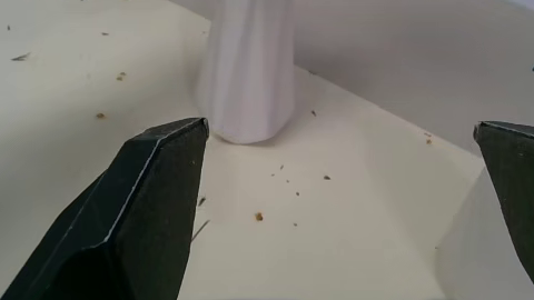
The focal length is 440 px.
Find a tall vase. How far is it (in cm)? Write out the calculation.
Position in the image: (244, 86)
Endpoints: (208, 43), (293, 43)
Apparent span = 293 - 208 = 85 px
Physical span: about 6.1 cm
Distance = focal length * physical span / apparent span = 440 * 6.1 / 85 = 31.6 cm
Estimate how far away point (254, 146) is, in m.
0.357
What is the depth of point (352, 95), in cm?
43.9
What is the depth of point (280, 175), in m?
0.340
